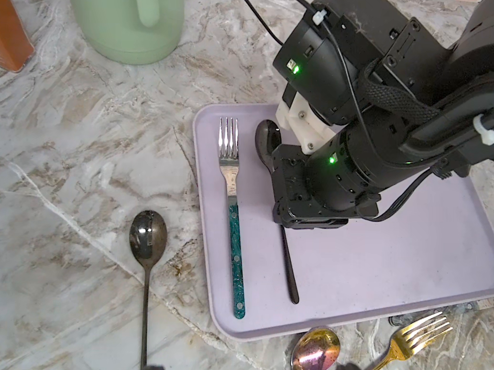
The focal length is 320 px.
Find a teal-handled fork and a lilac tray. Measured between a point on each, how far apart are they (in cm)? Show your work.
Teal-handled fork: at (229, 162), depth ≈ 38.5 cm
Lilac tray: at (423, 260), depth ≈ 39.4 cm
Gap in the image plane ≈ 26.3 cm
Depth gap = 39.4 - 38.5 = 0.9 cm
Straight-line distance = √(gap in the image plane² + depth gap²) = √(26.3² + 0.9²) = 26.3 cm
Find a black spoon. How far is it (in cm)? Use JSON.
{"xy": [267, 138], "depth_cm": 37.9}
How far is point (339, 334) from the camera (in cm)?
34.5
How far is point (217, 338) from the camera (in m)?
0.319
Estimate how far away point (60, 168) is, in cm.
34.9
